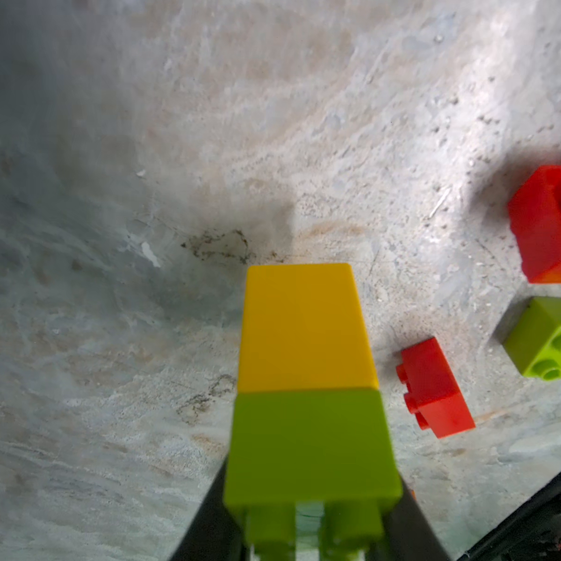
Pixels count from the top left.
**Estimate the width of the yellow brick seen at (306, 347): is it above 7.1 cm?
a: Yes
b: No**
b: No

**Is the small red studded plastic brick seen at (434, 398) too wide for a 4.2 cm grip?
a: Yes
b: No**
b: No

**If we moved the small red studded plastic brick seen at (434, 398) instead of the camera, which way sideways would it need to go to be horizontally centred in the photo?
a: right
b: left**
b: left

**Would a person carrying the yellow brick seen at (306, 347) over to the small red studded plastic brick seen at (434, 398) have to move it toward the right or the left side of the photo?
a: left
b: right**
b: right

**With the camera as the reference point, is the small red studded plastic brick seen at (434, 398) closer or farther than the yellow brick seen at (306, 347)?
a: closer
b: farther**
b: farther

